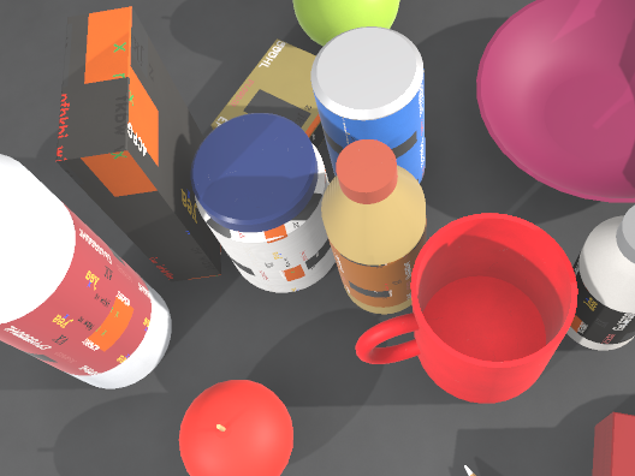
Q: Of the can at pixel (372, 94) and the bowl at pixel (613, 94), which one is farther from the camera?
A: the bowl
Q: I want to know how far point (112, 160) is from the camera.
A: 35.7 centimetres
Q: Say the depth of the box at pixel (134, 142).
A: 36.1 centimetres
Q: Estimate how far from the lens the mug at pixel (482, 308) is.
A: 47.0 centimetres
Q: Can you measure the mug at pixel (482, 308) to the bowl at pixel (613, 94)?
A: 19.0 centimetres
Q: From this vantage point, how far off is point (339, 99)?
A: 40.8 centimetres
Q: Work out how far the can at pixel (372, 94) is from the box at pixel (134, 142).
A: 13.5 centimetres
